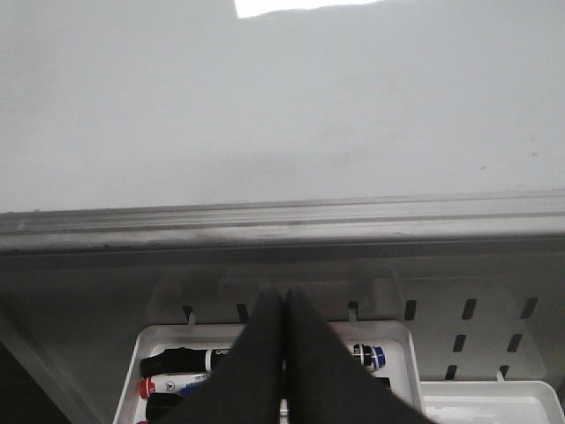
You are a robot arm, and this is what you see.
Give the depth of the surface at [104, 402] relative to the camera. 40.4 centimetres or so.
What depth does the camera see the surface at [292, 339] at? I'd estimate 8.9 centimetres.
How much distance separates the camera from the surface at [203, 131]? It's roughly 20.5 centimetres from the lens.
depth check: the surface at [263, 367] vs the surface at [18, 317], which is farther The surface at [18, 317] is farther.
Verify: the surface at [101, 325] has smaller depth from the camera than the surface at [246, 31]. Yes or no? No.
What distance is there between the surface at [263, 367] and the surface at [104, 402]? About 39.8 centimetres.
